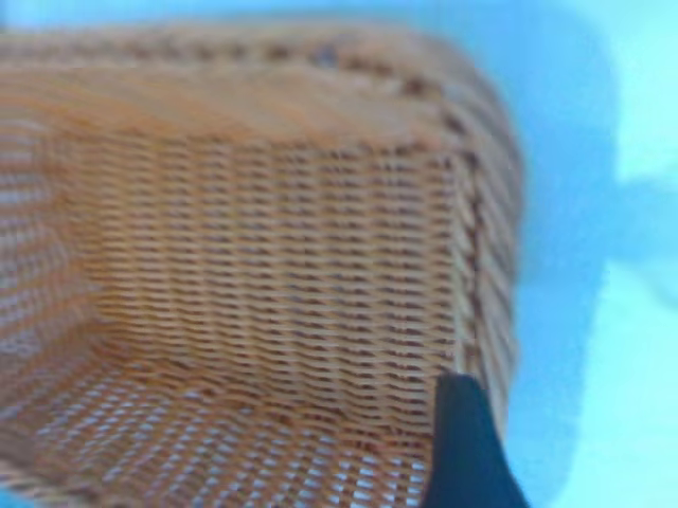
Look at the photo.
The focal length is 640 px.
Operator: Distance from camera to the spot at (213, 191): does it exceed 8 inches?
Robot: Yep
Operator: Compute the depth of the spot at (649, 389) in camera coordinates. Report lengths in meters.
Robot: Close to 0.230 meters.
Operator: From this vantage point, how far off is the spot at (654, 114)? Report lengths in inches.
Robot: The camera is 7.9 inches from the spot at (654, 114).
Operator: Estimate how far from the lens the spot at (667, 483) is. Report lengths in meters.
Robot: 0.238 meters or so.
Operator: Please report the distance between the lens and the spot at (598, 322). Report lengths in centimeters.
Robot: The spot at (598, 322) sits about 23.2 centimeters away.
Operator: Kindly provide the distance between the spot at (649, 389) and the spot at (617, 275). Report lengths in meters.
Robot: It's about 0.044 meters.
